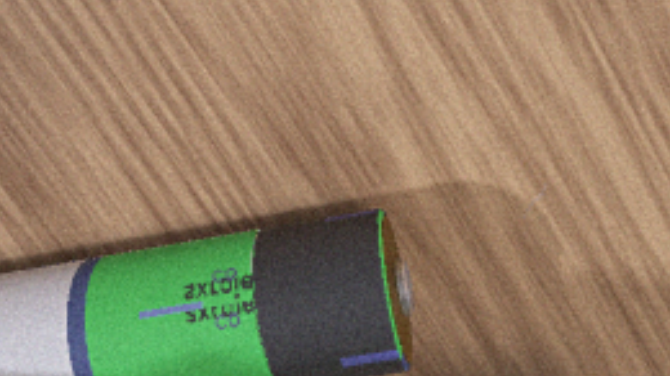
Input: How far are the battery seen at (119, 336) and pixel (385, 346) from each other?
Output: The distance from the battery seen at (119, 336) to pixel (385, 346) is 28mm.
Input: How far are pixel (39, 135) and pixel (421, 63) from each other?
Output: The 3D distance between pixel (39, 135) and pixel (421, 63) comes to 45mm.
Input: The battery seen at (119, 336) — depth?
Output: Along the camera's viewing axis, the battery seen at (119, 336) is 109mm out.
